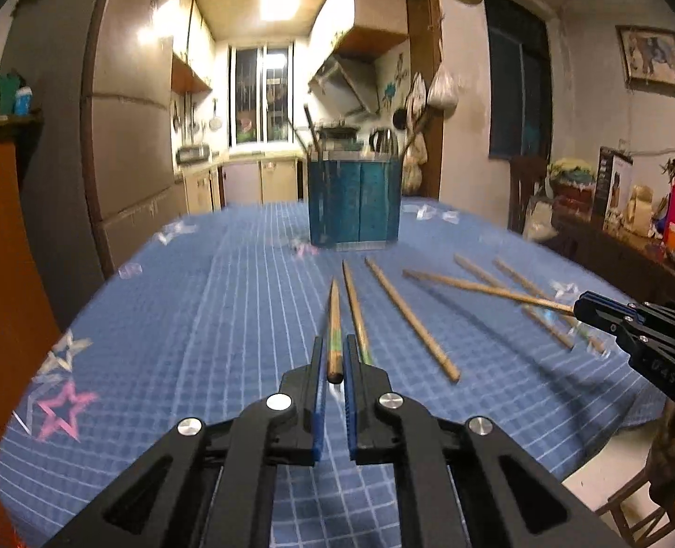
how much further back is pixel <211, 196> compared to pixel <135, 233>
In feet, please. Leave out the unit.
4.4
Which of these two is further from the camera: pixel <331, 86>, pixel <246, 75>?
pixel <246, 75>
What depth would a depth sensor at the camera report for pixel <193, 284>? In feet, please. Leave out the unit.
1.1
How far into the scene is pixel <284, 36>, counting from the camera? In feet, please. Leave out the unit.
8.2
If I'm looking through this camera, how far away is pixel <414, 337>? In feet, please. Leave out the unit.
0.8
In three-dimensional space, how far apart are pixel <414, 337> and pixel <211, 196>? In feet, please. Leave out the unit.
7.2
